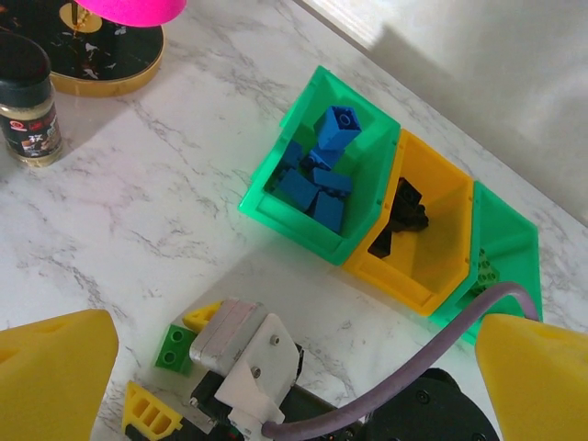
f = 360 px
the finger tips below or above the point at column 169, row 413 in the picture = above
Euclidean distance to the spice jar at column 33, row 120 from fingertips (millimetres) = 258
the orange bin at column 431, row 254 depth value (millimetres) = 434
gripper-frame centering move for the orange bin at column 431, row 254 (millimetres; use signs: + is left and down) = -161, 178
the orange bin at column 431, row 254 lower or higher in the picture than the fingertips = higher
